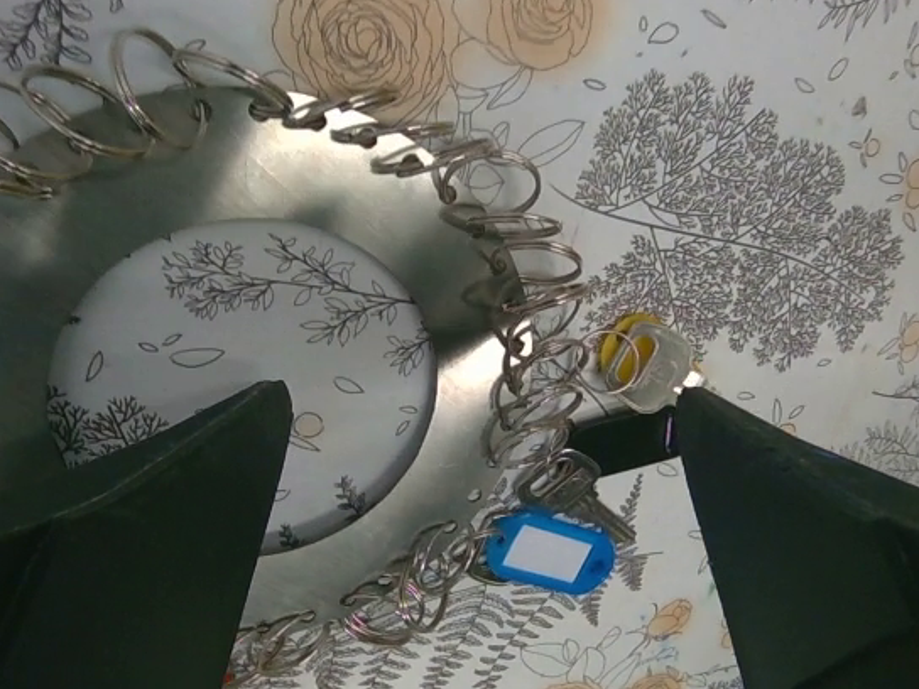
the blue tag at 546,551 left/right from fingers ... 0.020 metres to the right
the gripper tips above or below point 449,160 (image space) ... below
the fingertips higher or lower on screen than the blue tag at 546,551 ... higher
